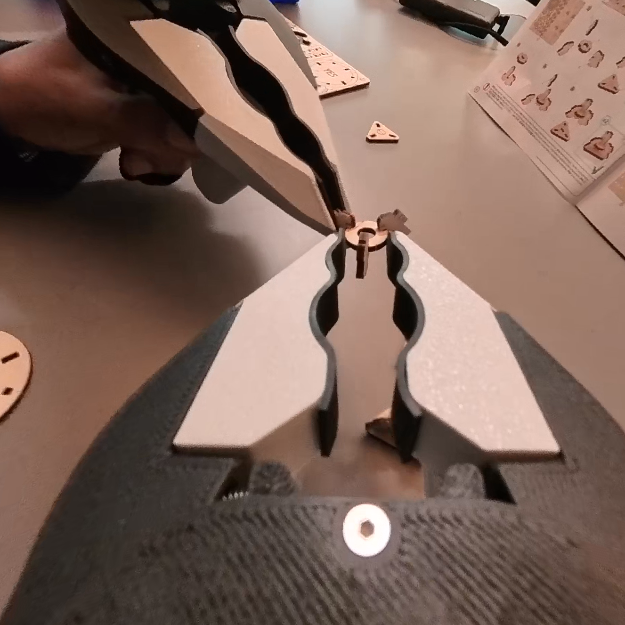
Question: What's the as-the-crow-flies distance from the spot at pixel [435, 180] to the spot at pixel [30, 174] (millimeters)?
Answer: 268 millimeters.

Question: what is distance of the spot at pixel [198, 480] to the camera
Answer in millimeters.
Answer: 66 millimeters.

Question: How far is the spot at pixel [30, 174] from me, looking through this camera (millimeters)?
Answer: 245 millimeters.

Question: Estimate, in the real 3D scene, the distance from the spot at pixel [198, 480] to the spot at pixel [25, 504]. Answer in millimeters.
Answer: 141 millimeters.

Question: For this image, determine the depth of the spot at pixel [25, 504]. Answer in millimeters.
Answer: 169 millimeters.

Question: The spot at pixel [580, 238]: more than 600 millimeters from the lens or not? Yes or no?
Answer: No.

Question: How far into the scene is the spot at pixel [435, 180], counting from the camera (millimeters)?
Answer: 284 millimeters.

